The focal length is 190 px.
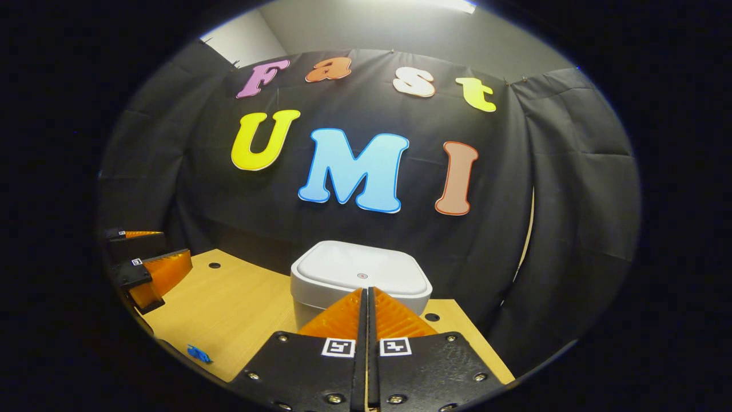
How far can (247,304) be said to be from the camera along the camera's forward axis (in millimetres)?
383

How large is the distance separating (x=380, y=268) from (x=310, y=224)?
401 mm

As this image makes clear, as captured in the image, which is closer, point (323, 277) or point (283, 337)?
point (283, 337)

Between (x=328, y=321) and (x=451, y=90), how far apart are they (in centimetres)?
92.0

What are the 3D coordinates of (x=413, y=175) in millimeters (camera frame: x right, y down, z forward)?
(153, -138, 591)

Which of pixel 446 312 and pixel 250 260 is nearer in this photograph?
pixel 446 312

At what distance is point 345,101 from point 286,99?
26.6cm

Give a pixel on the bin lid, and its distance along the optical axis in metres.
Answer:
(360,270), 0.256 metres

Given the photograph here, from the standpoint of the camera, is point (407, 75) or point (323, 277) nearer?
point (323, 277)

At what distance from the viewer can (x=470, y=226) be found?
2.072ft

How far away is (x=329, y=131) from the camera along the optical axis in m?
0.568

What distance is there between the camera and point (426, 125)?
1.892 feet

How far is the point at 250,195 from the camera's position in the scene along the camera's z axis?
0.599 meters

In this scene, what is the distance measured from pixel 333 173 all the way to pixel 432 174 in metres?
0.337

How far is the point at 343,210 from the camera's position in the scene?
0.599 m

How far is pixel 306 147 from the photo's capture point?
0.581 metres

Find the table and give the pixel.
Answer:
(229, 309)

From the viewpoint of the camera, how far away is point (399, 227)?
0.615 m

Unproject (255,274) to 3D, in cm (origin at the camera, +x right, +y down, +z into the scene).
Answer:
(-43.3, 27.6, 56.4)
